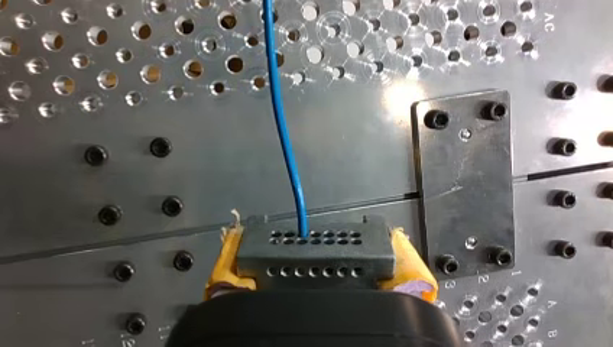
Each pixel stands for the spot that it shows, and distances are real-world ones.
Point (284, 161) lies at a distance from point (518, 275) of about 6.0in.
The distance from point (479, 74) to point (36, 333) is 10.5in.
The photo places point (518, 275) at a depth of 10.0in.
The distance from the camera to point (255, 62) is 8.4in.
From the viewpoint of this photo, point (437, 80) is 8.9in away.
